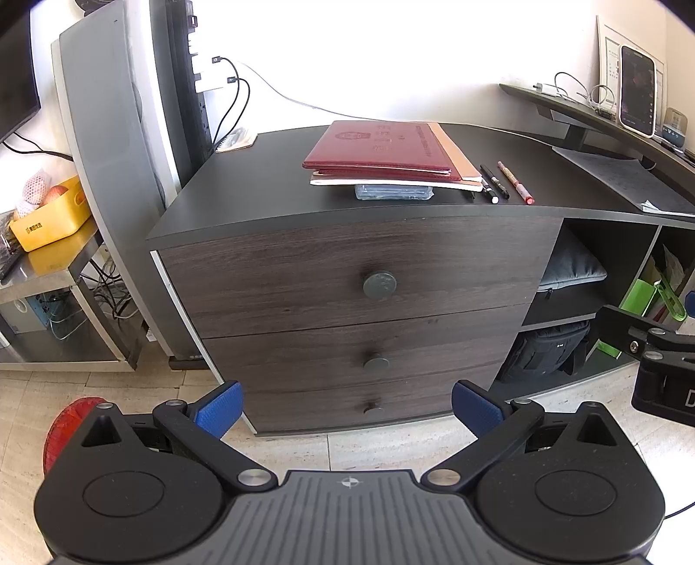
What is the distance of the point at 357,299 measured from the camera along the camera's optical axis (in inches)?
18.13

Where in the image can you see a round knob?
(379, 285)

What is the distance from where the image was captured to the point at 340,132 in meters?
0.401

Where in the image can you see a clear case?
(393, 191)

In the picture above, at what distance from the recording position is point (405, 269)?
1.414ft

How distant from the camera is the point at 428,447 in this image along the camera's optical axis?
750 millimetres

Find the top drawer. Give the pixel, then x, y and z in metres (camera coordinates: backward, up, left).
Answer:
(348, 270), at (-0.422, 0.048, 0.008)

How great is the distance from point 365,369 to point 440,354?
148mm

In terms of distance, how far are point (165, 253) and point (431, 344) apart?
452 mm

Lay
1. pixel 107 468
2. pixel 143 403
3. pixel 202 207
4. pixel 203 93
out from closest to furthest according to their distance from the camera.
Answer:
pixel 107 468, pixel 202 207, pixel 203 93, pixel 143 403

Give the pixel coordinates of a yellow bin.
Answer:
(50, 222)

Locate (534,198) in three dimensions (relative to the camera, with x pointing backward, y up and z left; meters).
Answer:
(-0.385, 0.152, -0.254)

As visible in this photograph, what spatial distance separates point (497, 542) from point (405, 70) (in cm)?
83.3

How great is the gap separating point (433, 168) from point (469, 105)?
1.881 ft

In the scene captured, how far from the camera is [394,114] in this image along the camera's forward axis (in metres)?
0.690

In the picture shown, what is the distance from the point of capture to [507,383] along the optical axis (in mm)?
800

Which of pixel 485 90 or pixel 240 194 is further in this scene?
pixel 485 90

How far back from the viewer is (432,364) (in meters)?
0.607

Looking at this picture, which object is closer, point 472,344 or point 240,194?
point 240,194

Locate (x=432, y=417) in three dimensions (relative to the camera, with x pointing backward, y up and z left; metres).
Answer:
(-0.784, -0.287, -0.202)

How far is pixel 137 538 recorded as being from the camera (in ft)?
0.115
